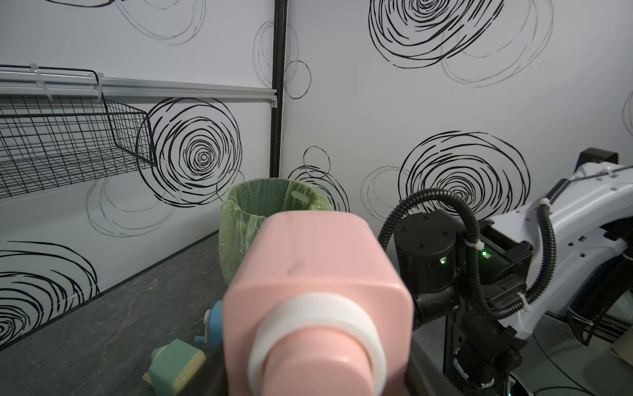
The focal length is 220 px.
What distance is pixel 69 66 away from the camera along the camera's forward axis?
15.21 inches

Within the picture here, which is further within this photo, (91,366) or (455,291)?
(91,366)

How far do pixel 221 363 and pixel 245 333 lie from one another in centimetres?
1.8

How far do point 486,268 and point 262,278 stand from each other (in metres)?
0.29

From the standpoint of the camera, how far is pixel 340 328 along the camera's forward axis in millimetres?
57

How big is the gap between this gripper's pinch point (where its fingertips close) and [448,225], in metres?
0.19

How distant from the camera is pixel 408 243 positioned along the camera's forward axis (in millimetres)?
222

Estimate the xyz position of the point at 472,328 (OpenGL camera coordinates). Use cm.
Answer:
(28.9, -22.0, -40.4)

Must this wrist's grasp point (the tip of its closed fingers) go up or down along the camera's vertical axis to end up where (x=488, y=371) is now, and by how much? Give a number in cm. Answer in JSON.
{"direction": "down", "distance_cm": 23.2}

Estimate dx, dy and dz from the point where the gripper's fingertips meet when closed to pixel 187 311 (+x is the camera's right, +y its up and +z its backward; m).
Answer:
(-0.286, -0.185, -0.402)

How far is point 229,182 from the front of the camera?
2.599ft

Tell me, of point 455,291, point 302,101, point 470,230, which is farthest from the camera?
point 302,101

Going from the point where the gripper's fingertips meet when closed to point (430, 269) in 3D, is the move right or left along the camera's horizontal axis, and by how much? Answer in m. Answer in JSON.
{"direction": "right", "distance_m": 0.112}

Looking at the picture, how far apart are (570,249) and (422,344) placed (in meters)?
0.38

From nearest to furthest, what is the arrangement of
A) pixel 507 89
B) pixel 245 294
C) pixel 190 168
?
pixel 245 294 < pixel 507 89 < pixel 190 168

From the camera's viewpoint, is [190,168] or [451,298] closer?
[451,298]

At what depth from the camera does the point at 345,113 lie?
0.74 metres

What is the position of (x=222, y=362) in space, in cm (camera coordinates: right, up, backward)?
(-2.9, -4.9, -7.1)

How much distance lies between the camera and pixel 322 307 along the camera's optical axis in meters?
0.06

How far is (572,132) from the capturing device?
0.49m

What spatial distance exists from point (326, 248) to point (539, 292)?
305 millimetres

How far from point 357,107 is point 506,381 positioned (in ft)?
2.38

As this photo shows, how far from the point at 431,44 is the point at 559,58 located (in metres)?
0.26

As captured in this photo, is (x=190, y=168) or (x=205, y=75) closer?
(x=205, y=75)

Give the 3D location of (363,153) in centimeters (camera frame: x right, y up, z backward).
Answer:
(16.5, 14.7, -75.1)

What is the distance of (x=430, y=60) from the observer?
58.4 cm

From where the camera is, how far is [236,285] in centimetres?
6.3
